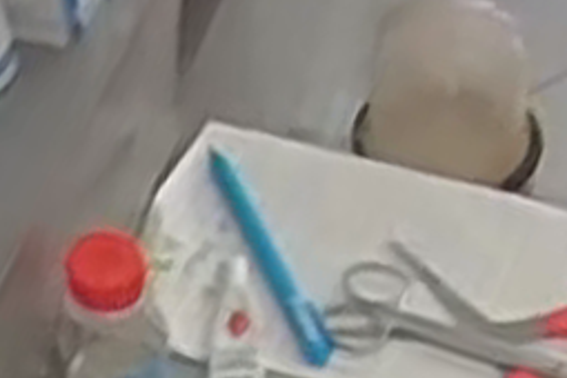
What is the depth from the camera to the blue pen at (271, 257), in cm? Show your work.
Opposite edges: (213, 148), (327, 364)
Actual span across the view ≈ 10.9 cm
Apparent span = √((327 - 213)² + (364 - 148)²) = 244 px
Focal length ≈ 1770 px
Distance = focal length · actual span / apparent span = 1770 · 10.9 / 244 = 79.1 cm
